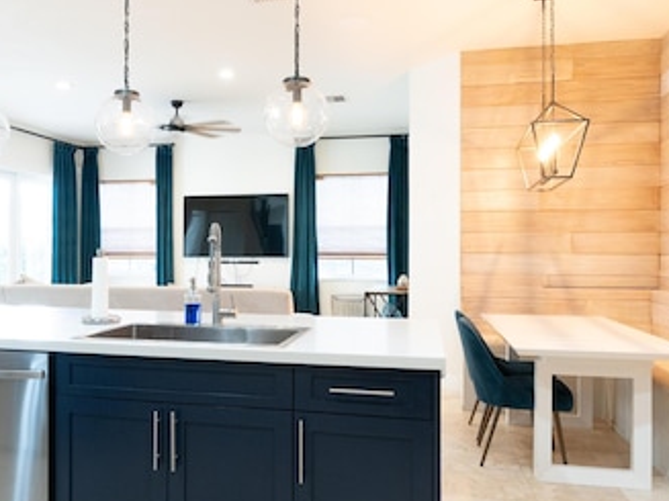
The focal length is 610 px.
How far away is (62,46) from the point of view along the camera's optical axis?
14.3ft

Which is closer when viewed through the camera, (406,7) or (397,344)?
(397,344)

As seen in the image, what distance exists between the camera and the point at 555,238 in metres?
4.57

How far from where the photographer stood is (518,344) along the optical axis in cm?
314

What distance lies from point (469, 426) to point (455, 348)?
0.69m

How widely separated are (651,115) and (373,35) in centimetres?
202

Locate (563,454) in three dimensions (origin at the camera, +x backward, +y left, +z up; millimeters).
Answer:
(-3434, -1223, -1107)

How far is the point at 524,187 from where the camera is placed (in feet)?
15.1

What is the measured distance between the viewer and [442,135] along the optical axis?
4708 millimetres

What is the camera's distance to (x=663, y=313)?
4.29 m

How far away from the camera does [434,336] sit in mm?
2297

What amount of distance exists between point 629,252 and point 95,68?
173 inches

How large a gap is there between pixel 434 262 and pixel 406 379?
9.42ft

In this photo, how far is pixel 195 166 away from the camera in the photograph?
7.92 metres

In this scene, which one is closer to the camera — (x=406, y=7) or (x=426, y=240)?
(x=406, y=7)

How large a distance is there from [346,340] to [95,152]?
7.15 meters

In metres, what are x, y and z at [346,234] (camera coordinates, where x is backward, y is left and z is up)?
(-7.76, -0.13, 0.21)

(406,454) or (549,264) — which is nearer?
(406,454)

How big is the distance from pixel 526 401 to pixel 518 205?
1726 mm

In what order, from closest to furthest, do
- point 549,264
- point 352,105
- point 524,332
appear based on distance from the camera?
point 524,332
point 549,264
point 352,105

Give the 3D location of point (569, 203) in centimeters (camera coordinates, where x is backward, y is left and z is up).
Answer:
(-455, -167, 34)

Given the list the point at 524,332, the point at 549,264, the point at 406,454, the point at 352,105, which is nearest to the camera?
the point at 406,454

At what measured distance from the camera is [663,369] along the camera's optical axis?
3.74 metres
